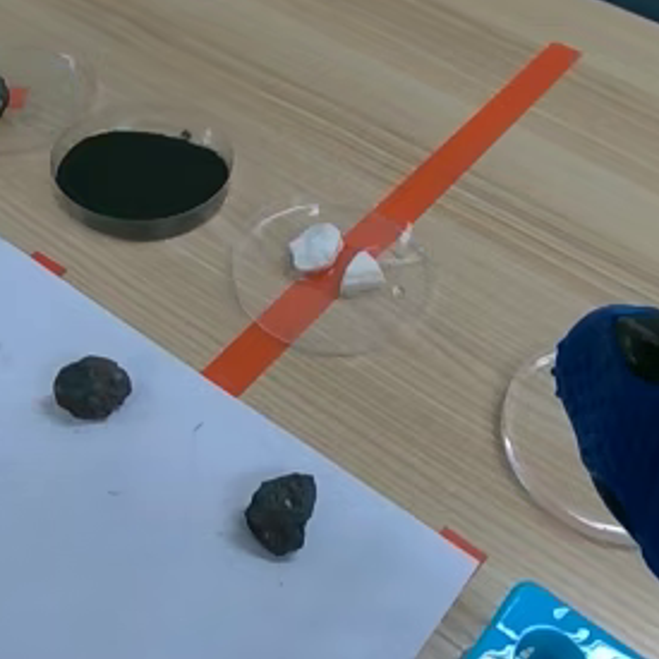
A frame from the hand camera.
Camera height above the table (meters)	0.32
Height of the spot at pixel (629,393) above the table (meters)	0.24
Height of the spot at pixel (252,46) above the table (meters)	0.00
